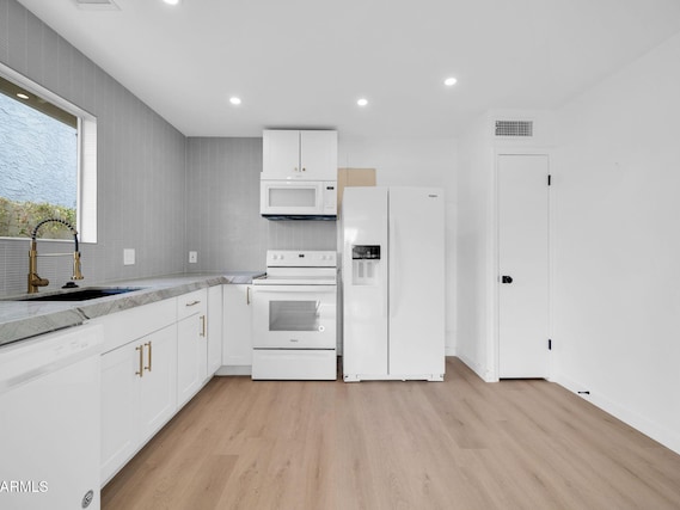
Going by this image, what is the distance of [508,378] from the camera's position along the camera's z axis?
2789mm

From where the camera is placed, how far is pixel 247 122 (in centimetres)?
306

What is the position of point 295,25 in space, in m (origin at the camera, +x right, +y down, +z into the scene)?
(-0.24, -1.26, 1.76)

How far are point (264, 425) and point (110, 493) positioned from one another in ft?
2.66

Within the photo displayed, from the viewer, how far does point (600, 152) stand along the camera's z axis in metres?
2.33

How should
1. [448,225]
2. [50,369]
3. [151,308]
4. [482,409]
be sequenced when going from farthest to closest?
1. [448,225]
2. [482,409]
3. [151,308]
4. [50,369]

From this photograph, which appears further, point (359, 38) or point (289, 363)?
point (289, 363)

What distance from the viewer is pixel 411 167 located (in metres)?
3.49

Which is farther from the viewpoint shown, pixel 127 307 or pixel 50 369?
pixel 127 307

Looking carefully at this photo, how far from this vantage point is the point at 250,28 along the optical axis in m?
1.79

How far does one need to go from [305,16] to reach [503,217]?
85.0 inches

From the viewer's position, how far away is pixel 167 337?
6.30ft

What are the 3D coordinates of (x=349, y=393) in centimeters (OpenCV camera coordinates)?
(8, 110, 253)

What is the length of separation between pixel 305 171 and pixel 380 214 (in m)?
0.88

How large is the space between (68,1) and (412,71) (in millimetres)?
1944

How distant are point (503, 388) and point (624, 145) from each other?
2.00m

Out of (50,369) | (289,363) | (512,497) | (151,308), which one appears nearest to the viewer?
(50,369)

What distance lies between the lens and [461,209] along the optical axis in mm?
3308

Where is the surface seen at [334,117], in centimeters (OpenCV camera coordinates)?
(-5, -127, 294)

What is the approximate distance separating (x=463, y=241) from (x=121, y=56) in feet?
10.3

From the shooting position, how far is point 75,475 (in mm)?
1043

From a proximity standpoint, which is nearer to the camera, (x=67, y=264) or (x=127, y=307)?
(x=127, y=307)

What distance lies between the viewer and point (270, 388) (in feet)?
8.54
